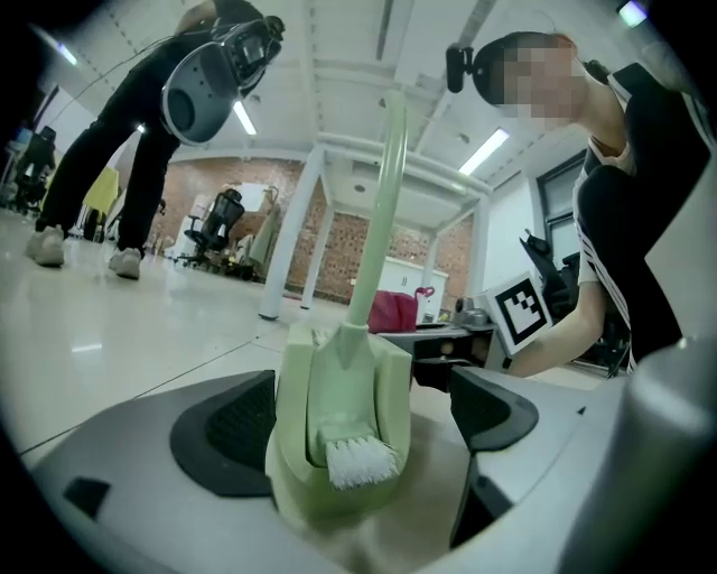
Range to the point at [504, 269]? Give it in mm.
2258 millimeters
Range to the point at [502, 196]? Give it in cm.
238.7 centimeters
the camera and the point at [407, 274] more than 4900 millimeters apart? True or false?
False
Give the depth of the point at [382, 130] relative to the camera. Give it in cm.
216.6 centimeters
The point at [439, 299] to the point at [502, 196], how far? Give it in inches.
91.4 inches
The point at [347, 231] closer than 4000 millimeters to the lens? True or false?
True
